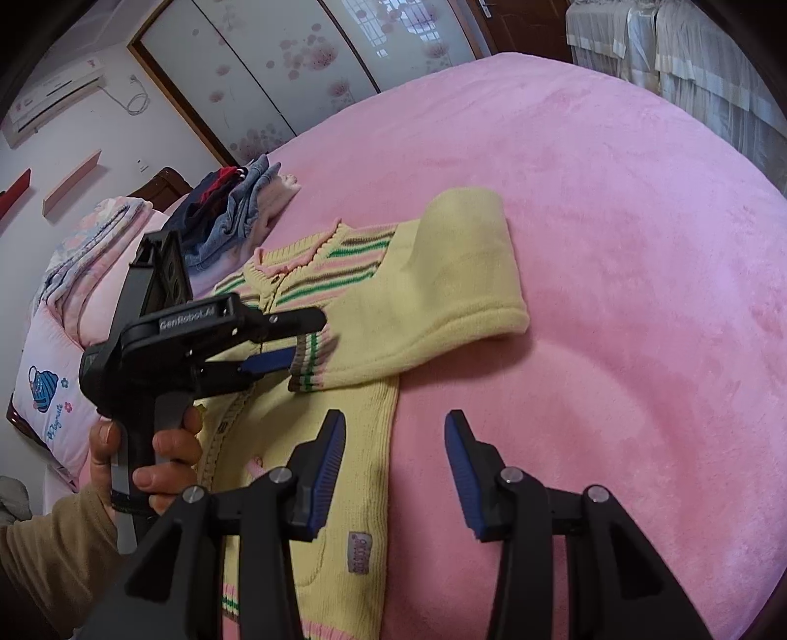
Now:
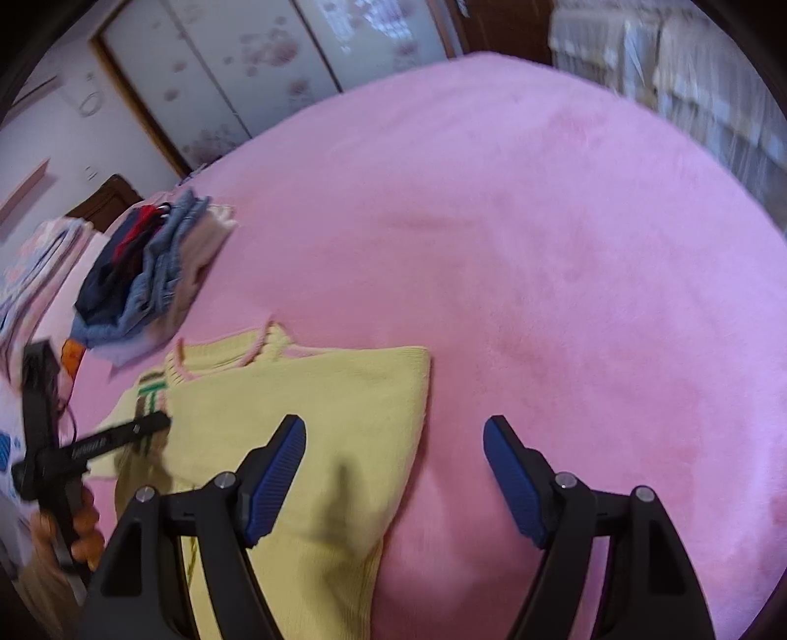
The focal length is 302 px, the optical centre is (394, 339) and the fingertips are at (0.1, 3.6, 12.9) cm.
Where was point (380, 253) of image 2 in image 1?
[417, 181]
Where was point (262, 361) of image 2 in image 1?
[327, 251]
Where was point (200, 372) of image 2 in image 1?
[277, 265]
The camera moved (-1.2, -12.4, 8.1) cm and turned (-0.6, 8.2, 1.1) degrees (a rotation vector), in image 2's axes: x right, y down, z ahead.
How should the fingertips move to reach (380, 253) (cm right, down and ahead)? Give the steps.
Match in image 1: (417, 181)
Lens distortion: too large to triangulate
Estimated depth ≈ 24.3 cm
Right of the camera ≈ -1.2 cm
Down from the camera ≈ -7.1 cm
Offset = (right, down, depth) − fingertips = (-1.2, -7.1, 24.3) − (0.1, 3.6, 12.9) = (-1.3, -10.7, 11.4) cm
Between the fingers? no
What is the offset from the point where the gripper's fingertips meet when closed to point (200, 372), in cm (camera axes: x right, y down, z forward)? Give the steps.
Match in image 1: (277, 265)
Lens distortion: too large to triangulate
Estimated depth ≈ 24.2 cm
Right of the camera ≈ -18.4 cm
Down from the camera ≈ 3.1 cm
Offset = (right, down, depth) − fingertips = (-18.4, 3.1, 24.2) − (0.1, 3.6, 12.9) = (-18.5, -0.5, 11.3) cm
Between the fingers? no
